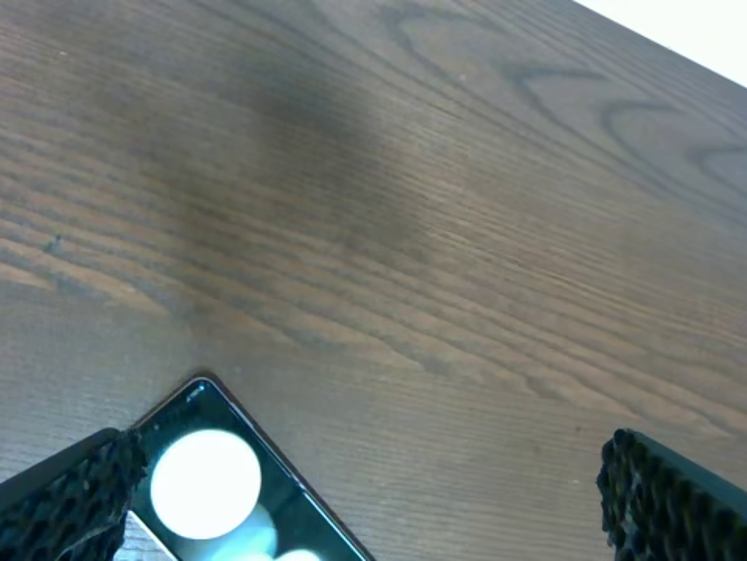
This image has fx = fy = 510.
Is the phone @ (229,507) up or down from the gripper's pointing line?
down
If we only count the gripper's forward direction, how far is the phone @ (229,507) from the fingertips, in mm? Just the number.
118
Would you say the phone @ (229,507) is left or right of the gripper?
left
